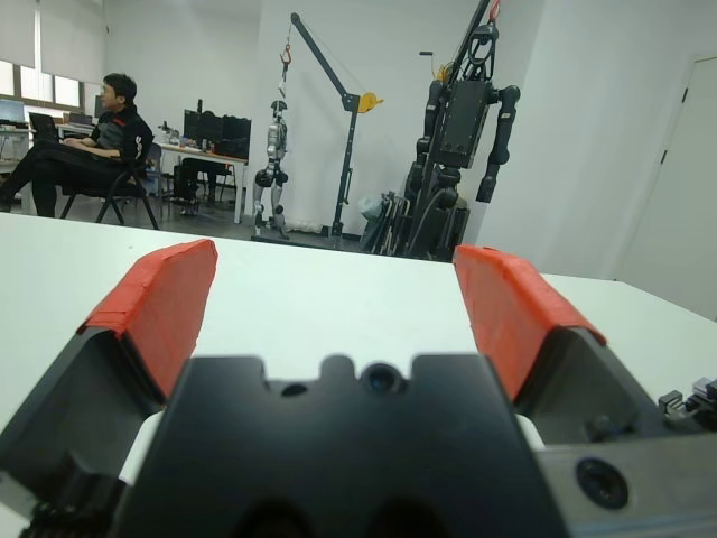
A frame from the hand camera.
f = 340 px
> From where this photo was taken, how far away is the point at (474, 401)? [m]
Approximately 0.05 m
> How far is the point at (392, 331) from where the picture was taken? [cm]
Approximately 39 cm
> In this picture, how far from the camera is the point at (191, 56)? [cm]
Approximately 411 cm
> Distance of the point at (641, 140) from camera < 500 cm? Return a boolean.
True
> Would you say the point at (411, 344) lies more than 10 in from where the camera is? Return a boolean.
True
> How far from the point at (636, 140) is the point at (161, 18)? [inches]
Approximately 203 in
